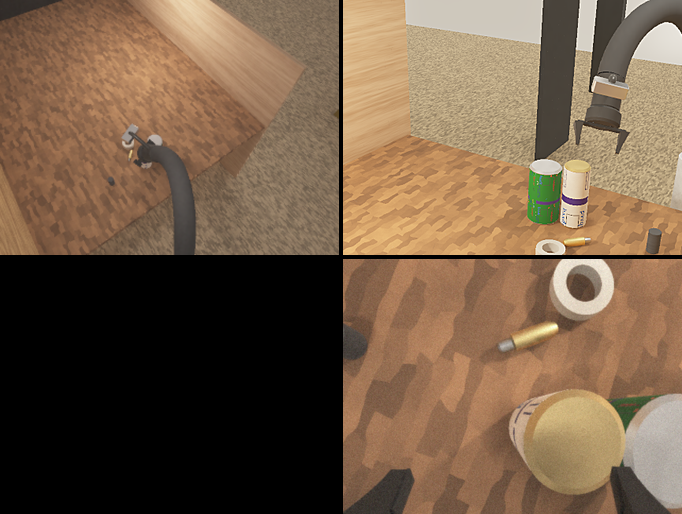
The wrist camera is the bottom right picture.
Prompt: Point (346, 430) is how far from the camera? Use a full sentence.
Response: The estimated depth of point (346, 430) from the camera is 10.9 inches.

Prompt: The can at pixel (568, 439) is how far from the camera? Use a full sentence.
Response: The estimated depth of the can at pixel (568, 439) from the camera is 6.0 inches.

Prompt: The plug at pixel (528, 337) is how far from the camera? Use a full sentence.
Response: The estimated depth of the plug at pixel (528, 337) from the camera is 10.9 inches.

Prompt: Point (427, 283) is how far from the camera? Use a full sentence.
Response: The estimated depth of point (427, 283) from the camera is 11.4 inches.

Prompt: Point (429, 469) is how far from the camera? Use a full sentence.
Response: The estimated depth of point (429, 469) from the camera is 11.0 inches.

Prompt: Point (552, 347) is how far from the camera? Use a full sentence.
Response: The estimated depth of point (552, 347) from the camera is 11.5 inches.

